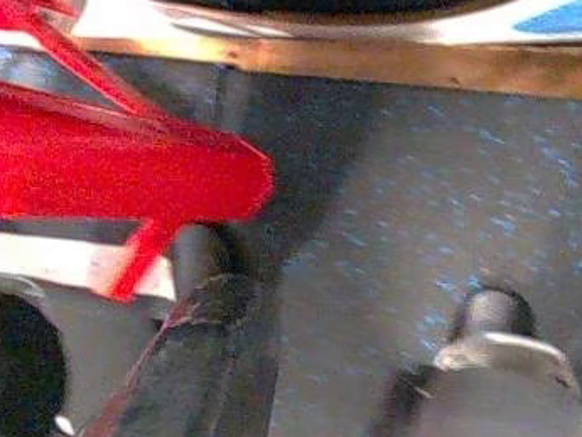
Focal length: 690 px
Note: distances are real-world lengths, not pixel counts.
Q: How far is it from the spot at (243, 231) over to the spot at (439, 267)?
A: 19 cm
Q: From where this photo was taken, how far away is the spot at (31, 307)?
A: 34 cm
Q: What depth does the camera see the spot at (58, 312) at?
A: 44 cm
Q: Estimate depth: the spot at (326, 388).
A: 63 cm
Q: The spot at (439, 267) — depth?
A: 60 cm
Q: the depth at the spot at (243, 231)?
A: 65 cm
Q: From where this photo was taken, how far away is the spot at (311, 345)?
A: 64 cm
